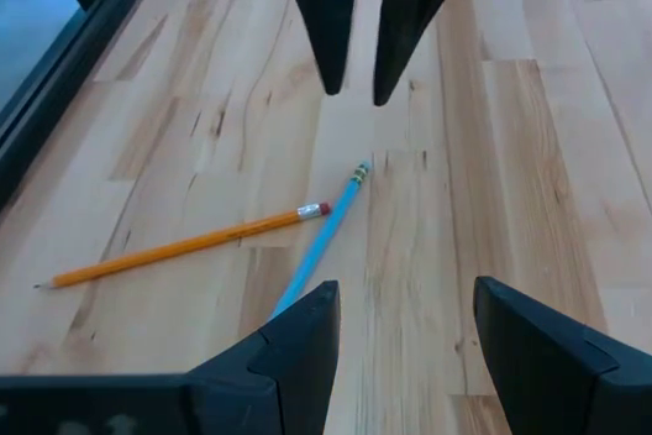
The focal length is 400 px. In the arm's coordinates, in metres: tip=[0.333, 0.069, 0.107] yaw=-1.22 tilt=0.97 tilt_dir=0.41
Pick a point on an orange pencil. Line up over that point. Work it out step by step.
Orange pencil: at (308, 211)
Where the gripper would land: (410, 395)
Gap right in the picture ≈ -0.060 m
Gap up in the picture ≈ 0.110 m
Picture right, in the arm's axes = (cos(yaw), sin(yaw)) = (cos(-1.22), sin(-1.22)) = (0.344, -0.939)
Picture up, in the arm's axes = (-sin(yaw), cos(yaw)) = (0.939, 0.344)
Move = gap right · picture right + gap up · picture up = -0.060 · (0.344, -0.939) + 0.110 · (0.939, 0.344) = (0.083, 0.094) m
New position = tip + move = (0.333, 0.069) + (0.083, 0.094) = (0.416, 0.163) m
Distance to move = √(0.083² + 0.094²) = 0.125 m
Lined up before the move (within 0.02 m)? 0.125 ≥ 0.02, so no
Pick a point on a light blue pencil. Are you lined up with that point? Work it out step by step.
Light blue pencil: at (341, 208)
Where the gripper would land: (410, 395)
Gap right in the picture ≈ -0.038 m
Gap up in the picture ≈ 0.114 m
Picture right, in the arm's axes = (cos(yaw), sin(yaw)) = (cos(-1.22), sin(-1.22)) = (0.344, -0.939)
Picture up, in the arm's axes = (-sin(yaw), cos(yaw)) = (0.939, 0.344)
Move = gap right · picture right + gap up · picture up = -0.038 · (0.344, -0.939) + 0.114 · (0.939, 0.344) = (0.094, 0.075) m
New position = tip + move = (0.333, 0.069) + (0.094, 0.075) = (0.427, 0.144) m
Distance to move = √(0.094² + 0.075²) = 0.120 m
Lined up (within 0.02 m)? 0.120 ≥ 0.02, so no
